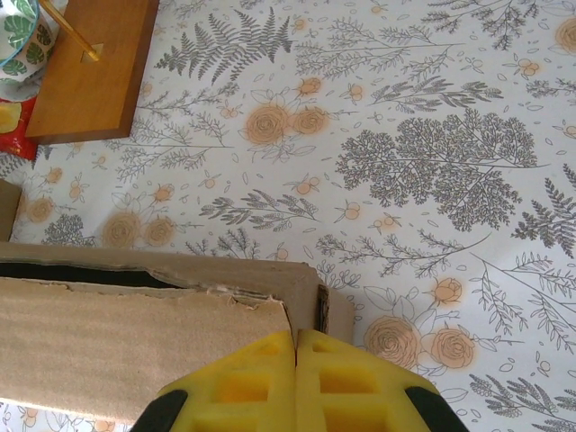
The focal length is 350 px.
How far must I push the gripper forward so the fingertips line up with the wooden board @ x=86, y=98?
32.7 centimetres forward.
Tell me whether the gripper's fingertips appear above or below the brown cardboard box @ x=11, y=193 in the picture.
The gripper's fingertips appear below the brown cardboard box @ x=11, y=193 in the picture.
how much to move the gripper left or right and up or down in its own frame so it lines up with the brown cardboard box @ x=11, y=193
It's 29.3 centimetres to the left and 6.1 centimetres down in the gripper's frame.
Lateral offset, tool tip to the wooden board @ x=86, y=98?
It comes to 21.9 centimetres to the left.
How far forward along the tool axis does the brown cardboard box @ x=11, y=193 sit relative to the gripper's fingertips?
The brown cardboard box @ x=11, y=193: 27.5 centimetres.
